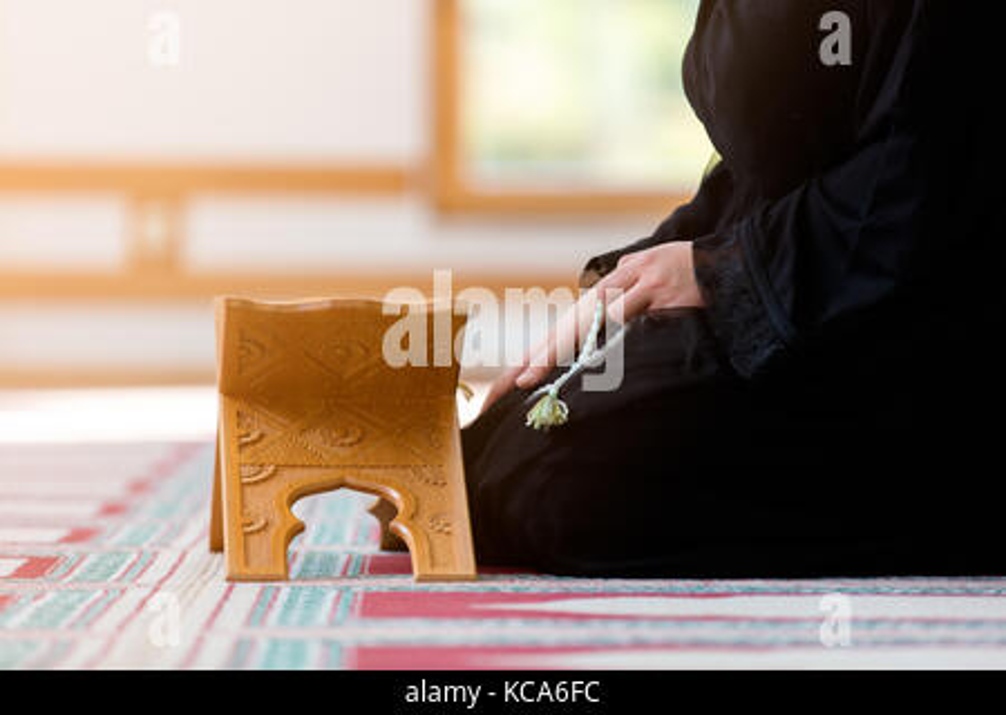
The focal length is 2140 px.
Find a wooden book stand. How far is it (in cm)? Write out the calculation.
Position in the image: (336, 430)
Opposite edges: (217, 316), (475, 566)
Span in the image = √((475 − 217)² + (566 − 316)²) = 359 px
Real span ≈ 27.0 cm
Distance from the camera = focal length × real span ÷ span in the image = 2140 × 27.0 ÷ 359 = 160.9 cm
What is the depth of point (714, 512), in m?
1.61
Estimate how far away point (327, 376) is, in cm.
161.0
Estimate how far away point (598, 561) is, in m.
1.62
